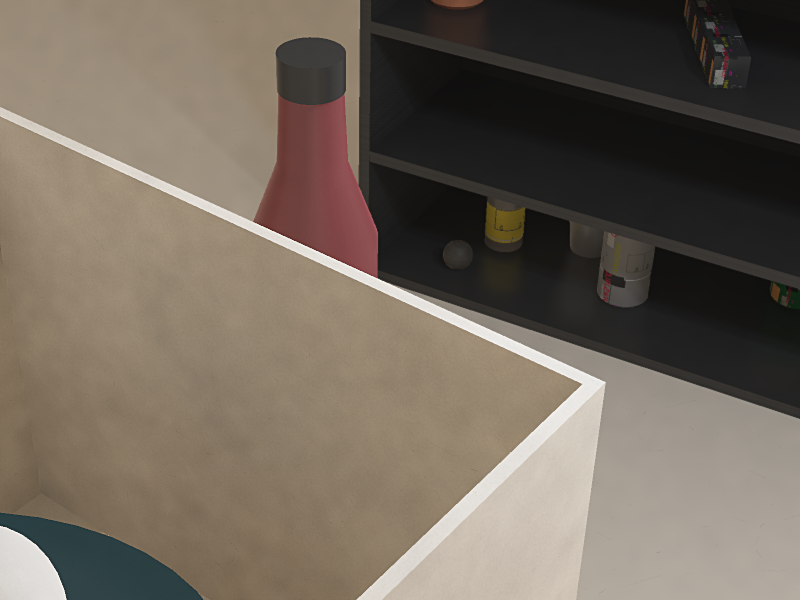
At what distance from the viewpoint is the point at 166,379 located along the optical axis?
1.984ft

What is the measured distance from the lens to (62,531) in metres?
0.587

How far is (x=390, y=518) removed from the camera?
55.4 cm

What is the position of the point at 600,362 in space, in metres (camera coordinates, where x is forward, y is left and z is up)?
(1.806, -0.249, -0.078)

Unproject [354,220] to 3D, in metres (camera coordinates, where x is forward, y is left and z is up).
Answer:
(0.651, 0.020, 0.036)

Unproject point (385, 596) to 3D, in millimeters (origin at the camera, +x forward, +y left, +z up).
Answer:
(384, 4, -78)

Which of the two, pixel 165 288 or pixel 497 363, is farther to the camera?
pixel 165 288

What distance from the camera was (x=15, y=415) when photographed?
0.686 meters

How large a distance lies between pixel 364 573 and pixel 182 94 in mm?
1855

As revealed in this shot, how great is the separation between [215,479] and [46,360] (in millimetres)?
104

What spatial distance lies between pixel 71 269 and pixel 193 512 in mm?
121

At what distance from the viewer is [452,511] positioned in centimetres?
41.0

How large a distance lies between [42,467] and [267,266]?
24.0 cm

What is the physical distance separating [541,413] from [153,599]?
0.604 feet

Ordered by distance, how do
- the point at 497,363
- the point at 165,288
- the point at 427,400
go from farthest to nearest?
1. the point at 165,288
2. the point at 427,400
3. the point at 497,363

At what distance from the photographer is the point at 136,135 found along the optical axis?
2.239 meters

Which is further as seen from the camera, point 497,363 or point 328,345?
point 328,345

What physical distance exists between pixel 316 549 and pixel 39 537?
0.111 metres

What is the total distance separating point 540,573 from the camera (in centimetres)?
47.6

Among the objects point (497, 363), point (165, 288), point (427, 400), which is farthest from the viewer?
point (165, 288)

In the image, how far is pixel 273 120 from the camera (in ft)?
7.506

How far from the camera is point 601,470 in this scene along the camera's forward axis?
5.399 ft

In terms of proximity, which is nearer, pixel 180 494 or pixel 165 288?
pixel 165 288
